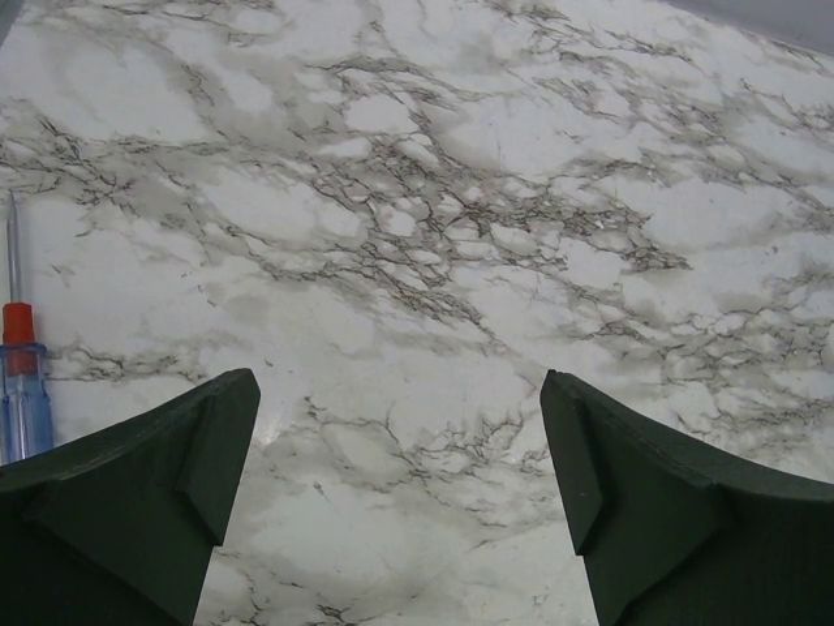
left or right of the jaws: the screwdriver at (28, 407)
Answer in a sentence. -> Aligning the TCP with the screwdriver at (28, 407) requires a shift to the left.
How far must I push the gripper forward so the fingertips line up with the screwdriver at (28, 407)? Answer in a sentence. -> The forward distance from the fingertips along the gripper's pointing direction to the screwdriver at (28, 407) is 2.2 inches.
